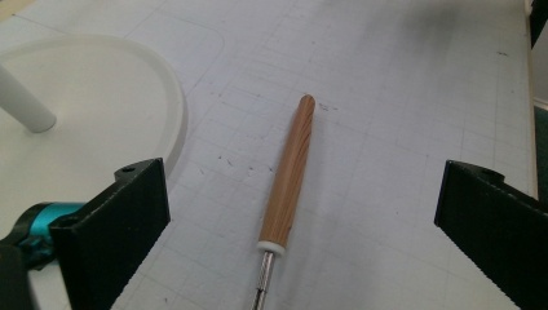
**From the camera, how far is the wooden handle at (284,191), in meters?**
About 0.174 meters.

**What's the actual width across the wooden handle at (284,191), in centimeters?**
roughly 1.7 centimeters

